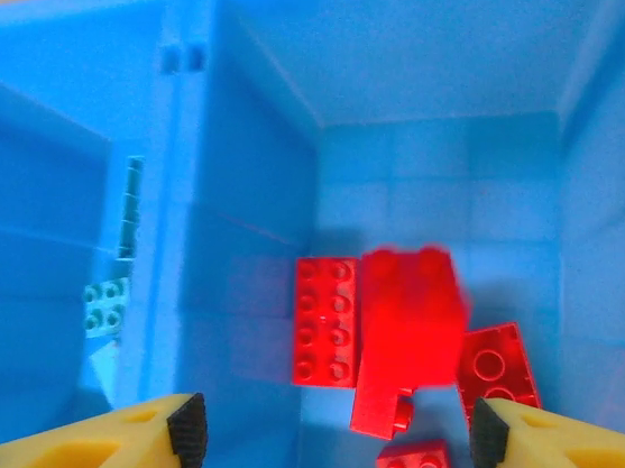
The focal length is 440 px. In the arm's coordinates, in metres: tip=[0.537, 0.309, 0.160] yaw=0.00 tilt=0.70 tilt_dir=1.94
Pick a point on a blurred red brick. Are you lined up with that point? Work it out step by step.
Blurred red brick: pixel (407, 327)
Spot straight below the gripper: (402, 378)
Gap right in the picture ≈ 0.003 m
Gap up in the picture ≈ 0.021 m
Picture right, in the arm's axes = (cos(yaw), sin(yaw)) = (cos(0.00), sin(0.00)) = (1.000, 0.000)
Picture up, in the arm's axes = (-sin(yaw), cos(yaw)) = (0.000, 1.000)
Move = gap right × picture right + gap up × picture up = 0.003 × (1.000, 0.000) + 0.021 × (0.000, 1.000) = (0.003, 0.021) m
Target = tip + move = (0.537, 0.309) + (0.003, 0.021) = (0.540, 0.330) m
Distance to move = √(0.003² + 0.021²) = 0.021 m
Lined up (within 0.02 m)? 0.021 ≥ 0.02, so no
